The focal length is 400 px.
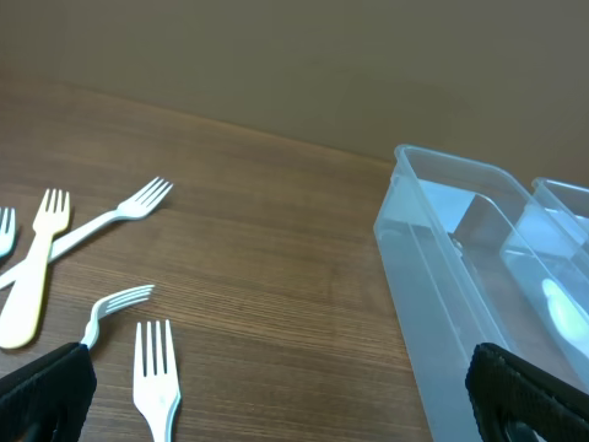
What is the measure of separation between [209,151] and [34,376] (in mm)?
455

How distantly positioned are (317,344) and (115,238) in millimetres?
191

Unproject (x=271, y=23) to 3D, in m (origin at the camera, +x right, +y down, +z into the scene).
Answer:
(-0.030, -0.258, 0.521)

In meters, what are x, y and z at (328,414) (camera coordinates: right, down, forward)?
(0.022, 0.126, 0.258)

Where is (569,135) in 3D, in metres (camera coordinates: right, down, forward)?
(0.413, -0.128, 0.603)

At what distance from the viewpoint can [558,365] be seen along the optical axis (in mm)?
353

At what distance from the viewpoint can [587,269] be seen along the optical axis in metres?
0.41

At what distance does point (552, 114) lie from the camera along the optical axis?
58.5cm

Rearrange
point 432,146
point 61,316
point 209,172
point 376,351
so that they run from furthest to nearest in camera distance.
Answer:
point 432,146
point 209,172
point 376,351
point 61,316

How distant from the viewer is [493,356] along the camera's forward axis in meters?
0.09

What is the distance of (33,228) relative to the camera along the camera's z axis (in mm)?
316

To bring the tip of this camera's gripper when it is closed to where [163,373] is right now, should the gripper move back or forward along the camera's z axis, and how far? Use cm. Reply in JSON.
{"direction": "forward", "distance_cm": 15.3}

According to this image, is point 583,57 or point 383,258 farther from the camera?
point 583,57

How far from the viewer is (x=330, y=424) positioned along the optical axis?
0.25 m

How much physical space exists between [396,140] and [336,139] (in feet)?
0.30

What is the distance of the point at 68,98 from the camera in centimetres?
52.9

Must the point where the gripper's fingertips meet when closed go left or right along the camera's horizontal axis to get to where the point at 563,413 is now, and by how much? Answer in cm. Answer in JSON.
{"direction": "right", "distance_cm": 4.8}

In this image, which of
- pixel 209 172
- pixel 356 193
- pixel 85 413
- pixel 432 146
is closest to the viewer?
pixel 85 413

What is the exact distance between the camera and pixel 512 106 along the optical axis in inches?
22.78

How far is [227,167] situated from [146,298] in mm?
232

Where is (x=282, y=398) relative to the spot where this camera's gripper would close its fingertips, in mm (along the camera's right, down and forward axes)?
(-4, 82, 164)

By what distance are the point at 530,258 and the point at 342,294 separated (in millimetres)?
217

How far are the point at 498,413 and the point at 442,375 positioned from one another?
0.20 meters

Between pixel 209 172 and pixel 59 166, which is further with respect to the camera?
pixel 209 172

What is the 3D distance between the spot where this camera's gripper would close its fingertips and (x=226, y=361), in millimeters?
190

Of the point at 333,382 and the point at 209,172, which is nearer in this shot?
the point at 333,382

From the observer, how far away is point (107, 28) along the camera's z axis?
20.71 inches
